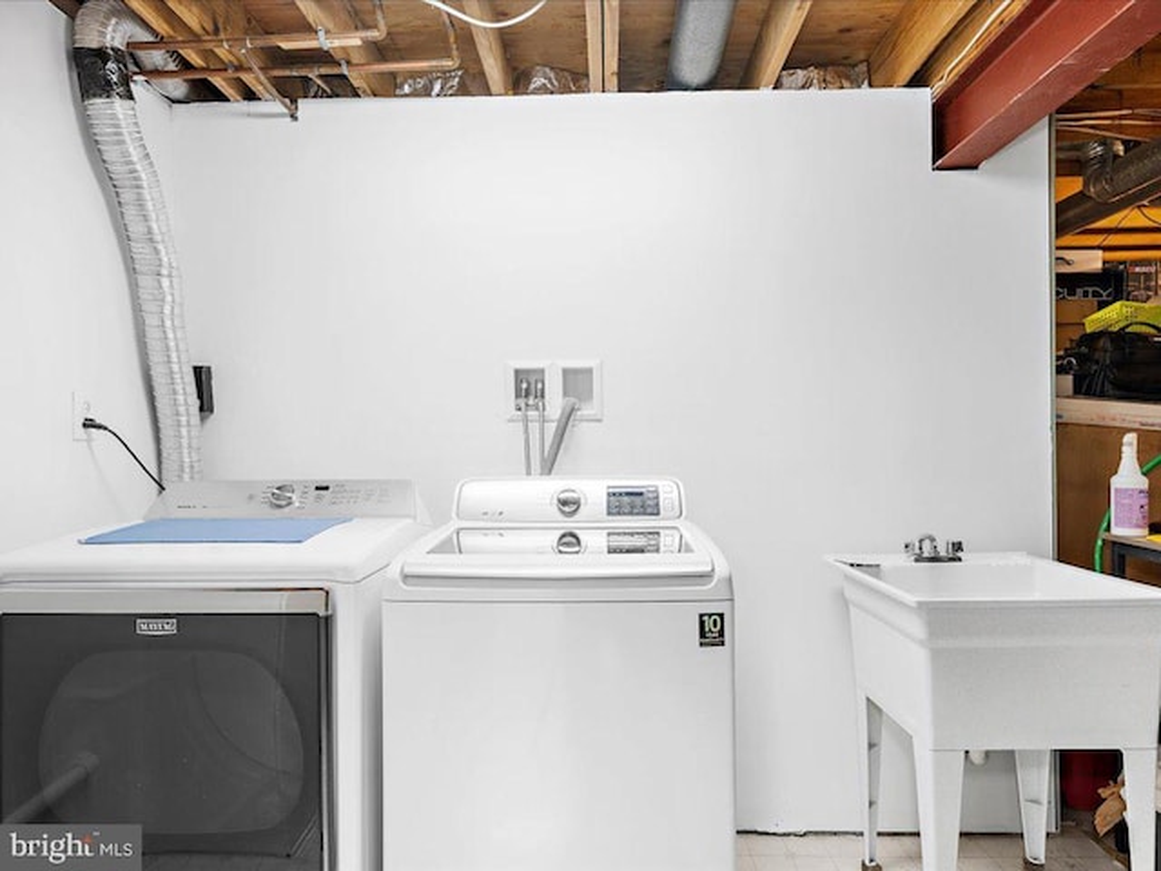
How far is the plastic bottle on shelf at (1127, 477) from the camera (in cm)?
243.4
